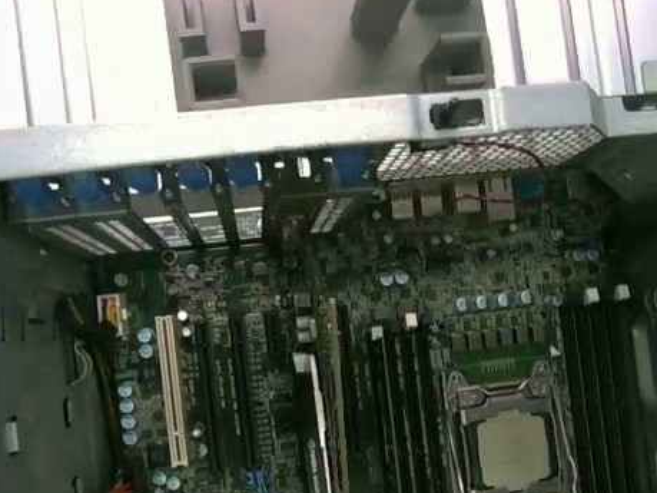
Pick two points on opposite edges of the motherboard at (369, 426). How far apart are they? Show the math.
Actual size ≈ 31.8 cm
Opposite edges: (126, 457), (636, 393)
Size in the image = √((636 − 126)² + (457 − 393)²) = 514 px
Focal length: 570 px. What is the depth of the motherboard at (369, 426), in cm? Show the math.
Distance = focal length × actual size / size in the image = 570 × 31.8 / 514 = 35.3 cm
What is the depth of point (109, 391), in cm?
32.5
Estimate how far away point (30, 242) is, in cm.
24.7
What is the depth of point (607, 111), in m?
0.221
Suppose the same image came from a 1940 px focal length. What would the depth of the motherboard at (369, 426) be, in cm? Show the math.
Distance = focal length × actual size / size in the image = 1940 × 31.8 / 514 = 120.0 cm
